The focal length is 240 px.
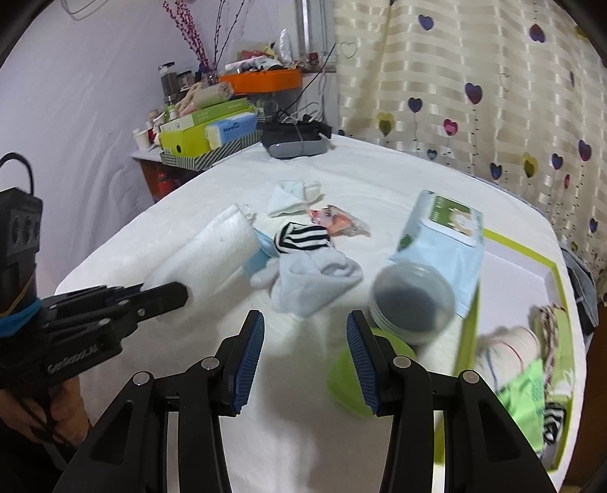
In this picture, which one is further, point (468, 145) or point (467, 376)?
point (468, 145)

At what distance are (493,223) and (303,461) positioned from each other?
42.5 cm

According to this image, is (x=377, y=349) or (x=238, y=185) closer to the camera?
(x=377, y=349)

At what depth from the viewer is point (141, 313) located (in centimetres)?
12.0

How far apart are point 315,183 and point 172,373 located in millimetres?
295

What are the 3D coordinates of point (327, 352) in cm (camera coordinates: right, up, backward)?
(2.1, -9.1, -19.2)

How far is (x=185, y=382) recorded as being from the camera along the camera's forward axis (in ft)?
0.206

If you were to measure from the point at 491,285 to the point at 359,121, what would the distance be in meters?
0.573

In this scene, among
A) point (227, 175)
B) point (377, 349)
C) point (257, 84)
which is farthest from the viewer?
point (257, 84)

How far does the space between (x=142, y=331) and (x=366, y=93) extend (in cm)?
72.9

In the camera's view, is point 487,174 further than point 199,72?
No

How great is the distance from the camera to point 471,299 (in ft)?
0.571

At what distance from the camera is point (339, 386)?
12.4cm

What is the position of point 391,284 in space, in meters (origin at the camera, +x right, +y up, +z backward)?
(0.067, -0.028, -0.172)

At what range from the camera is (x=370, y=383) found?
72mm

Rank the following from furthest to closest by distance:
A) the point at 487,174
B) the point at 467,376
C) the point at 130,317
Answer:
1. the point at 487,174
2. the point at 130,317
3. the point at 467,376

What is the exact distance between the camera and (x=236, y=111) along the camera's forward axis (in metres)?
0.612

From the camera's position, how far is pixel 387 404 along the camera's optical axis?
0.061 meters

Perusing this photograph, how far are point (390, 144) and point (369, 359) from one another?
0.703 meters

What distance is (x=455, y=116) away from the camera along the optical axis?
51.2 cm

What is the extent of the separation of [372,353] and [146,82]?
1.286m

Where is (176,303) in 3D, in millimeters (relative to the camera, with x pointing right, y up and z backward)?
(-88, -38, -145)

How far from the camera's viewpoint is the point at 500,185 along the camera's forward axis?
0.495m
